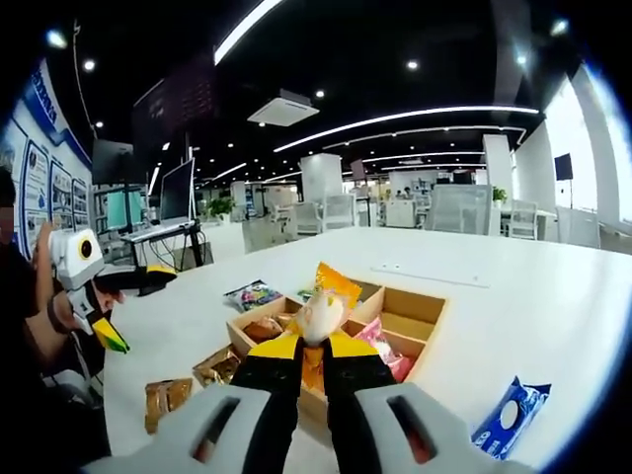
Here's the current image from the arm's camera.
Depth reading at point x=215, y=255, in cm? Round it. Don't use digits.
One hundred eighty-five centimetres
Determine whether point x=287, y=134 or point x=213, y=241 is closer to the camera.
Point x=213, y=241
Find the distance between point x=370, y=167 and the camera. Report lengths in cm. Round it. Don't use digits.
Five hundred forty-six centimetres
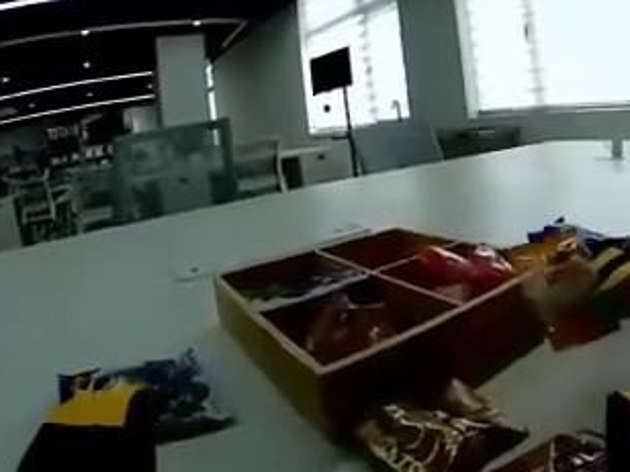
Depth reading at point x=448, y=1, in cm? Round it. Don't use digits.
Two hundred seventy-one centimetres
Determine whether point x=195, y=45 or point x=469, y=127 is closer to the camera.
Point x=469, y=127
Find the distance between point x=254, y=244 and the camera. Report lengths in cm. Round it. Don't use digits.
Sixty-six centimetres
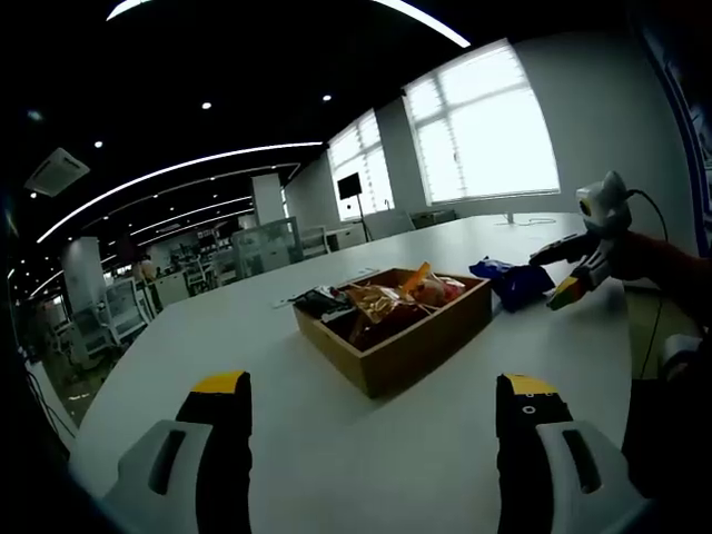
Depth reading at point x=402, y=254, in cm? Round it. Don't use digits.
Seventy-nine centimetres
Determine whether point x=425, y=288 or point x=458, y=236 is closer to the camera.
Point x=425, y=288
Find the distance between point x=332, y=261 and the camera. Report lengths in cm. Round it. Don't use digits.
Eighty-nine centimetres
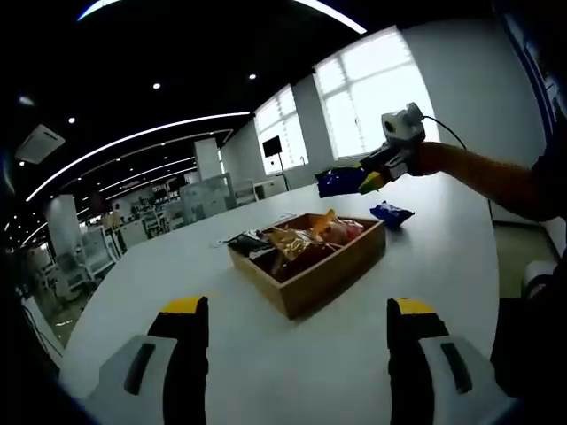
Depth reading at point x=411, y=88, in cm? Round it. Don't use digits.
One hundred fifty-eight centimetres
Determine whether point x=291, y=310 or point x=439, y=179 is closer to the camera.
Point x=291, y=310
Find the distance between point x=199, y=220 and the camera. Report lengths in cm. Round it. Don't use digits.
One hundred twenty-four centimetres
